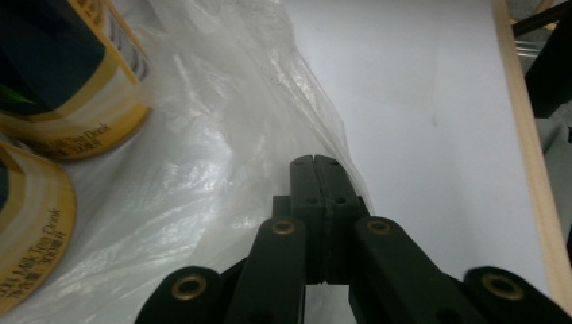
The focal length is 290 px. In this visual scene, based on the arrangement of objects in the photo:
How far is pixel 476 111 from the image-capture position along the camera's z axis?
0.452 ft

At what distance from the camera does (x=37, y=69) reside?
3.28 inches

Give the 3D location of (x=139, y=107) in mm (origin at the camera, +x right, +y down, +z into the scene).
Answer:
(-60, -23, 120)

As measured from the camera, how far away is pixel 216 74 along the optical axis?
4.93 inches

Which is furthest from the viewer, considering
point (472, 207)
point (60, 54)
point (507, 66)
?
point (507, 66)

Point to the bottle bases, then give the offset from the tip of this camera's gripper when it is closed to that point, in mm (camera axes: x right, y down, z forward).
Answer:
[68, 81], offset (-78, -33, -23)

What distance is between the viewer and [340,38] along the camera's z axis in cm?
15.9

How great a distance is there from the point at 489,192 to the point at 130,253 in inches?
5.64

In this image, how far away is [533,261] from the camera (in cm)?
10.9

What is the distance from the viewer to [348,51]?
6.08 inches

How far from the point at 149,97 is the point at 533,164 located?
162 mm

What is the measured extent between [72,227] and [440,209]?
137 millimetres

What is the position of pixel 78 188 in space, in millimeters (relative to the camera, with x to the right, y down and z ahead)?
(-79, 10, 111)

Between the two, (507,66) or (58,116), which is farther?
(507,66)

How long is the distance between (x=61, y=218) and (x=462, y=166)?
154 millimetres

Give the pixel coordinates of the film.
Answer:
(203,176)

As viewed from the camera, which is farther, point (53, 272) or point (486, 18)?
point (486, 18)

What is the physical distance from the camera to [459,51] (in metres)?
0.155

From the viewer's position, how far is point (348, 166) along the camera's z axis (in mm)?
120
